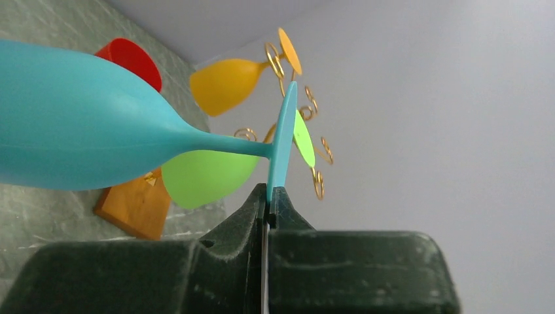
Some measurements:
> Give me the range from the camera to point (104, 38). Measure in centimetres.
56.5 centimetres
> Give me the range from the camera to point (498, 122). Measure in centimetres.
60.0 centimetres
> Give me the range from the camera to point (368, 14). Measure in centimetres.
75.5 centimetres
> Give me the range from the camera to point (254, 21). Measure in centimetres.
79.9 centimetres
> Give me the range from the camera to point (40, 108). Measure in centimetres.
12.2 centimetres
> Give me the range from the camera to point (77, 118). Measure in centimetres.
12.6 centimetres
